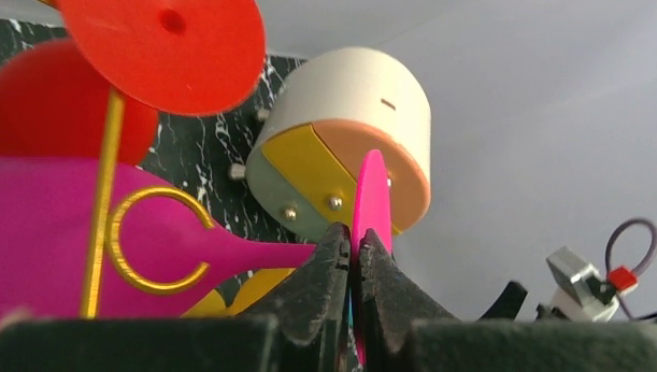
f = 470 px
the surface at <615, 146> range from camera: 0.778 meters
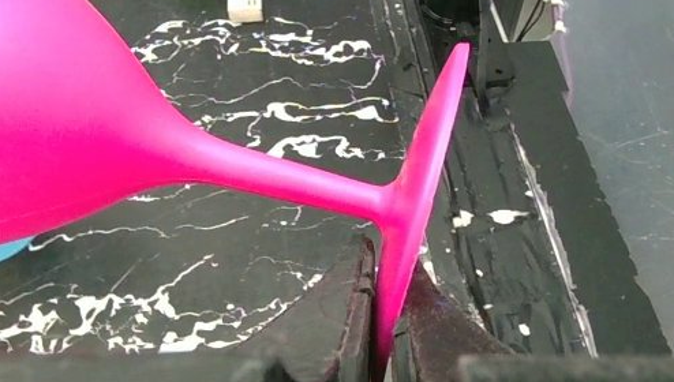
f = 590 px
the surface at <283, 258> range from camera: 0.435 meters
